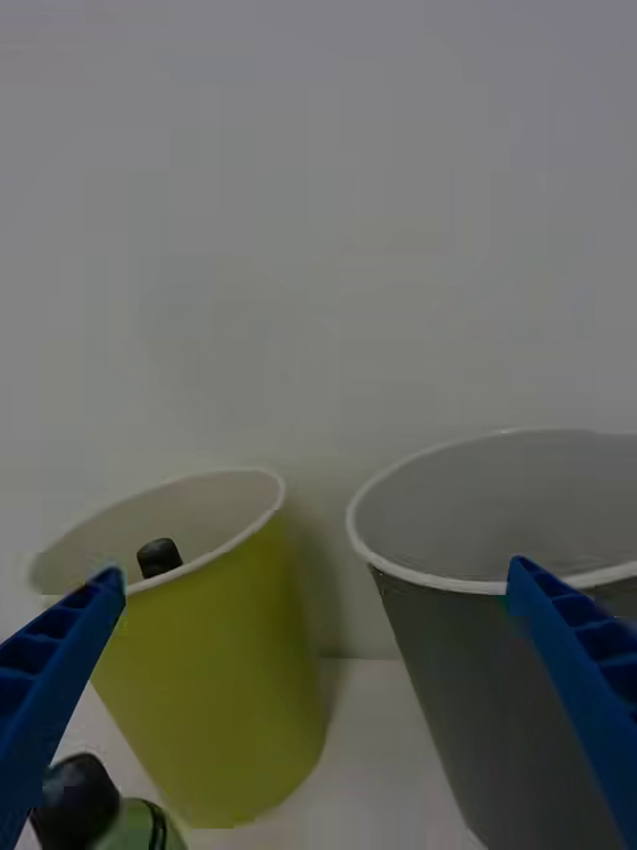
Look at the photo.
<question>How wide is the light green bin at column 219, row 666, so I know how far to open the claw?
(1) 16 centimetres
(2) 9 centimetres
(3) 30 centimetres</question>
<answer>(1)</answer>
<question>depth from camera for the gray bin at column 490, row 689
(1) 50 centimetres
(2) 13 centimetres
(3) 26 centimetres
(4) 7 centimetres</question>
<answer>(3)</answer>
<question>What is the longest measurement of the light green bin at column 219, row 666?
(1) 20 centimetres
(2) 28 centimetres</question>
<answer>(2)</answer>
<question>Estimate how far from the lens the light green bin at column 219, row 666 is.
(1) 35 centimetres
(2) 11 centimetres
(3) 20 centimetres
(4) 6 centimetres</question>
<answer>(1)</answer>
